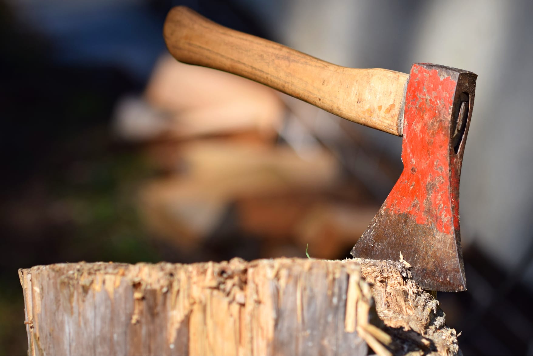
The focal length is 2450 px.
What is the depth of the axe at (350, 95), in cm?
171.2
